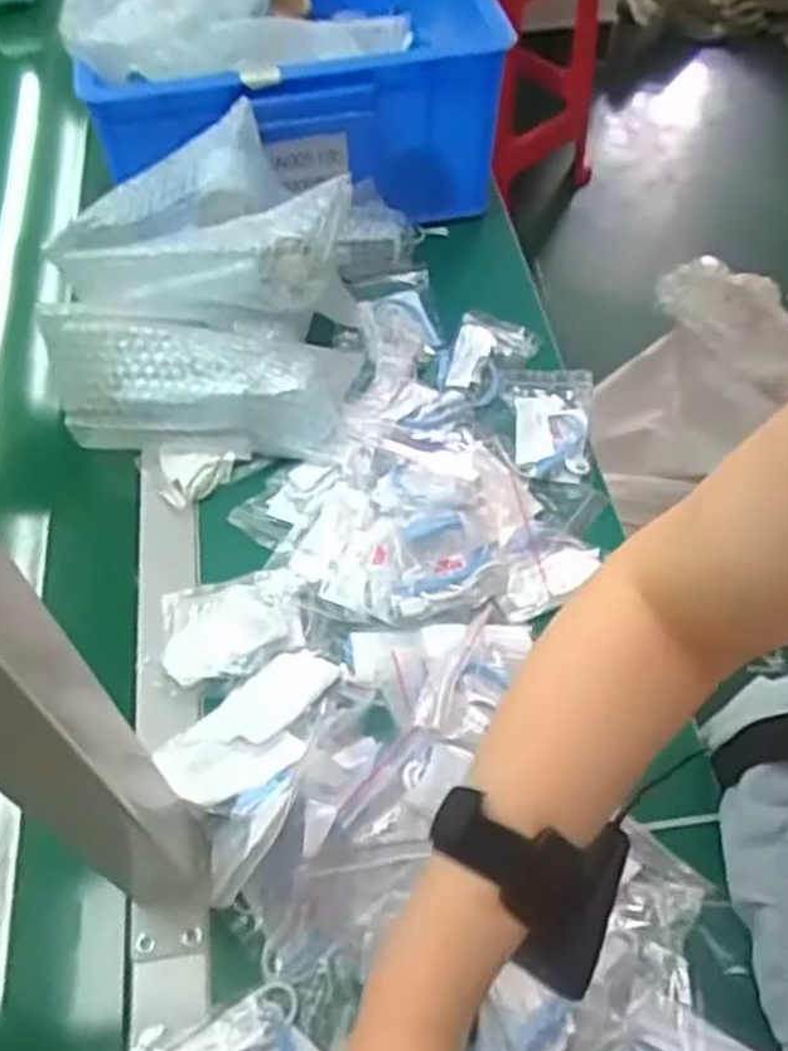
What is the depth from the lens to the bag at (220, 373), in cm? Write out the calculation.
Edge pixels: (40, 332), (355, 379)
Physical span across the view ~ 23.1 cm
Apparent span = sqrt((355 - 40)**2 + (379 - 332)**2) = 318 px
Focal length ~ 870 px
Distance from the camera = focal length * physical span / apparent span = 870 * 23.1 / 318 = 63.2 cm
